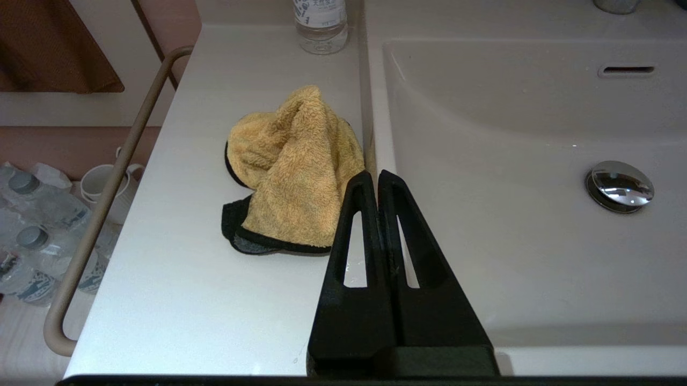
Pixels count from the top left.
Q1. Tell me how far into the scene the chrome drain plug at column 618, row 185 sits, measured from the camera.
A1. ~40.2 centimetres.

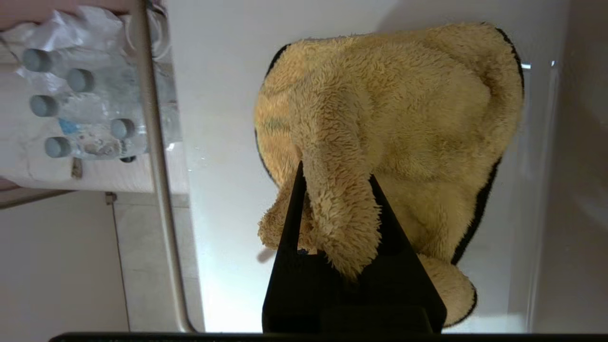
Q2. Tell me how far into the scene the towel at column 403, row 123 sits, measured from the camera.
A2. ~14.0 centimetres.

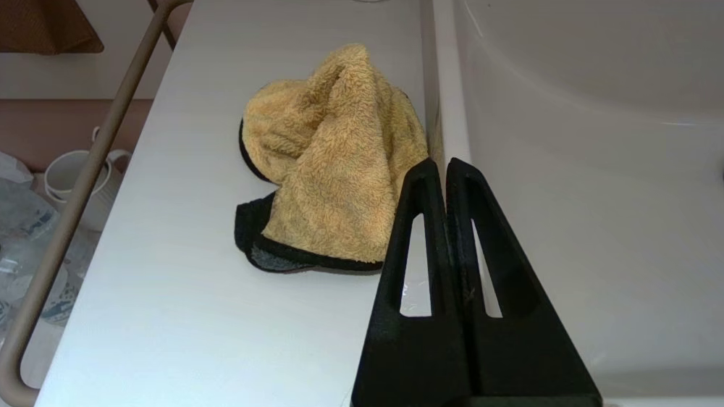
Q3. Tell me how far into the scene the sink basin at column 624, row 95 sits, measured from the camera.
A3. ~43.3 centimetres.

